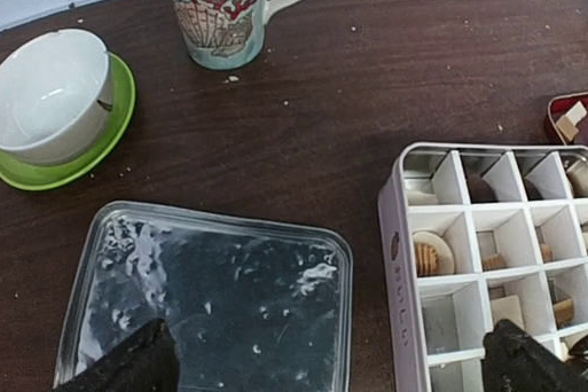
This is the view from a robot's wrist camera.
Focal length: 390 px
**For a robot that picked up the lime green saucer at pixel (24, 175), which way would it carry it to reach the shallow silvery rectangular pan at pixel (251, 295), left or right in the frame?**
Right

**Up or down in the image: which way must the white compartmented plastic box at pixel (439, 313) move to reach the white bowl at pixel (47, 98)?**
Up

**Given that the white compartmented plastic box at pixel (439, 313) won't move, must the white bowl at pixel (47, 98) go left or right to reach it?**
Right

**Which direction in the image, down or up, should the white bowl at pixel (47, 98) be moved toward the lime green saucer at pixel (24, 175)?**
Down

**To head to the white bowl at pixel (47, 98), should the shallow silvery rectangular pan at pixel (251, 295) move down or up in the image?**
Up

